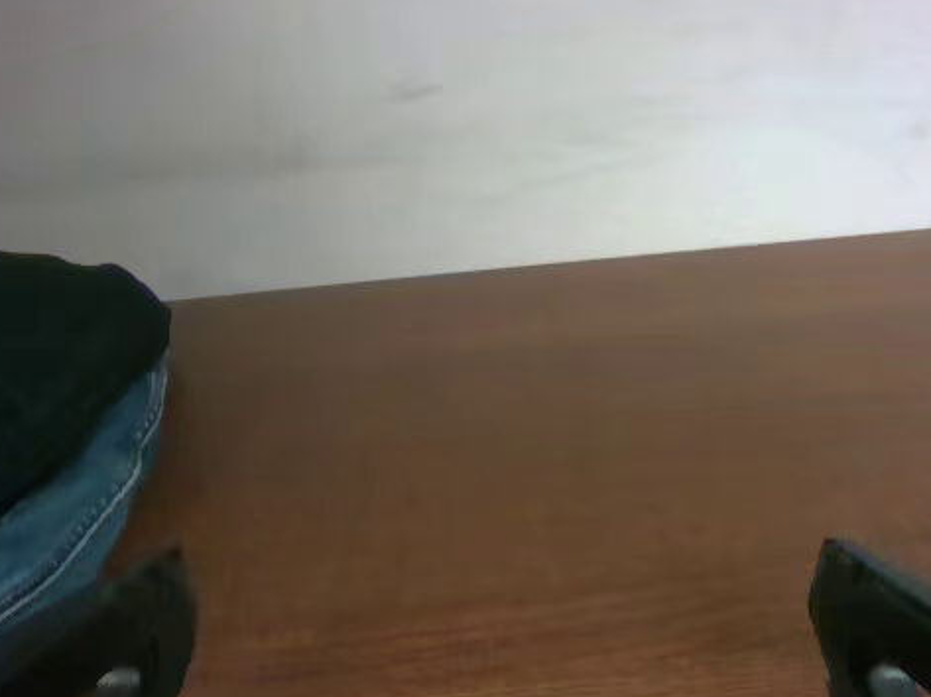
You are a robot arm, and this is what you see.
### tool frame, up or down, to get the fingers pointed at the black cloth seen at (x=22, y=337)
Down

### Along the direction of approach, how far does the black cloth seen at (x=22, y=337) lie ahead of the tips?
22.7 cm

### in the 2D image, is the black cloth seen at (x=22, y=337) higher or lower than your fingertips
Higher

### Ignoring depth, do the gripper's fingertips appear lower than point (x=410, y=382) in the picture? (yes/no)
Yes

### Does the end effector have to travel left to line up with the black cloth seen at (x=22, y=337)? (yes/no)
Yes

